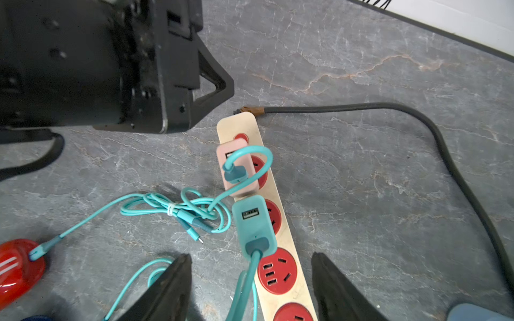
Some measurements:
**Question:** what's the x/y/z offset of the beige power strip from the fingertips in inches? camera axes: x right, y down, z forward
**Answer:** -0.6, -3.5, 4.3

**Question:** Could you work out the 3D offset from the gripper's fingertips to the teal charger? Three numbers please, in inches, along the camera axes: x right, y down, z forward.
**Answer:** 0.1, 0.0, 1.3

